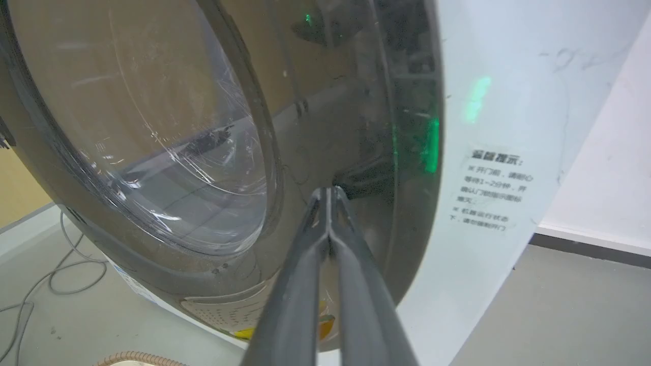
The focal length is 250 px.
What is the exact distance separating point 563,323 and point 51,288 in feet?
4.041

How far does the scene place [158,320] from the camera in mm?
538

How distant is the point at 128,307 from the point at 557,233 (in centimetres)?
109.7

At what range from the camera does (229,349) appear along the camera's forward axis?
49.3 centimetres

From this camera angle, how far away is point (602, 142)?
20.20 inches

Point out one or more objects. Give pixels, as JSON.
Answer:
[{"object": "door", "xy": [356, 101]}]

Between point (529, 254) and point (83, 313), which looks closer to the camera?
point (83, 313)

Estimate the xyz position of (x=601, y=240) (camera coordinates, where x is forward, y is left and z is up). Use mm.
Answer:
(621, -731, -154)

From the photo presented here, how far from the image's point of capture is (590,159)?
53.8cm

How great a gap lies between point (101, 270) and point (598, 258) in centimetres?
135.9

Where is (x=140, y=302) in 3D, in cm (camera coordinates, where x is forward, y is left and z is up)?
(57.3, 43.2, -28.4)

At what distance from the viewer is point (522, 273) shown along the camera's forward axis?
63.1cm

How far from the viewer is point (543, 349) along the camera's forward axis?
0.479 meters

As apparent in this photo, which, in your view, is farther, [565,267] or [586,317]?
[565,267]

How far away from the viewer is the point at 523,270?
0.638 meters

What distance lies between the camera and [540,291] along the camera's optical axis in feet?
1.923

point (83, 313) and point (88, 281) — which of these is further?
point (88, 281)

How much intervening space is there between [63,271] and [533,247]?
1.312 meters
